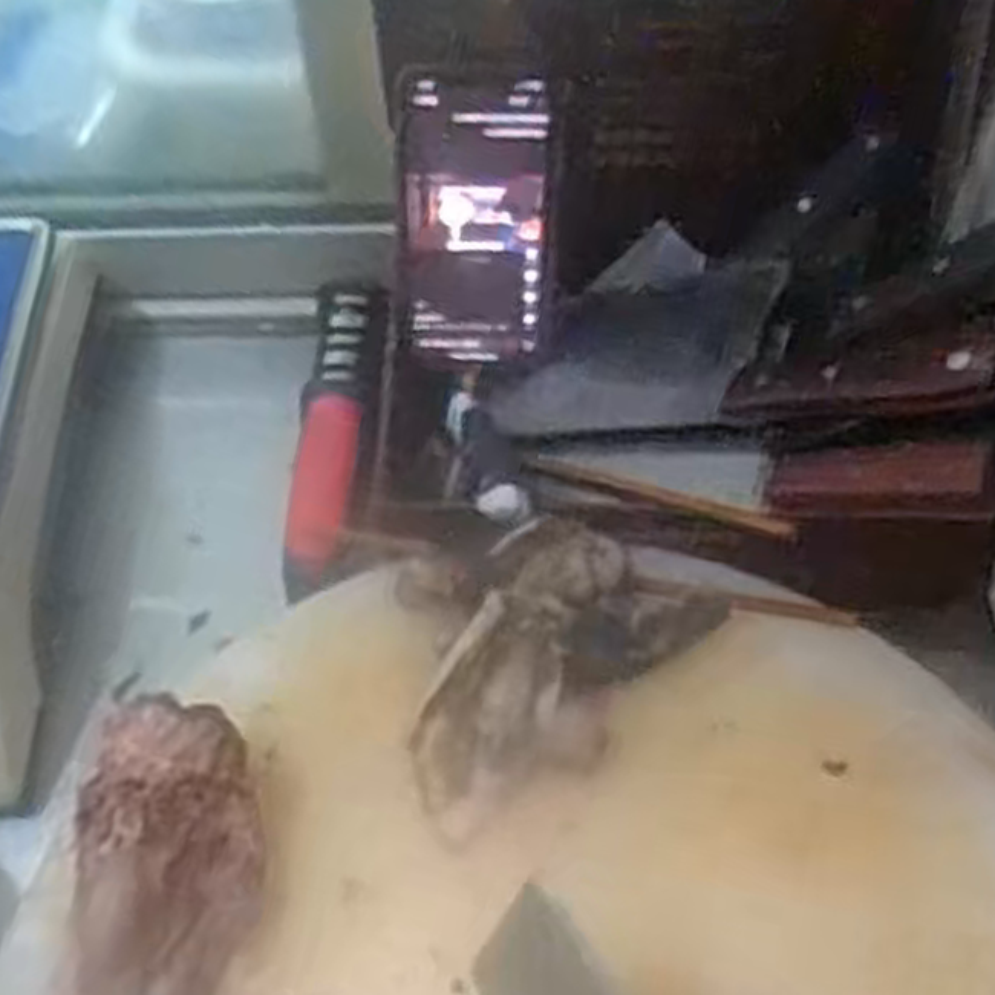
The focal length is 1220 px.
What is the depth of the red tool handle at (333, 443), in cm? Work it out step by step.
Opposite edges: (360, 283), (300, 599)
Physical size ≈ 17.5 cm
Size in pixels = √((360 − 300)² + (599 − 283)²) = 322 px
Distance = focal length × physical size / size in pixels = 1220 × 17.5 / 322 = 66.3 cm
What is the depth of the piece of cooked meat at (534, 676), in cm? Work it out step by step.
Opposite edges: (439, 833), (718, 598)
Physical size ≈ 16.1 cm
Size in pixels = √((718 − 439)² + (833 − 598)²) = 365 px
Distance = focal length × physical size / size in pixels = 1220 × 16.1 / 365 = 53.8 cm
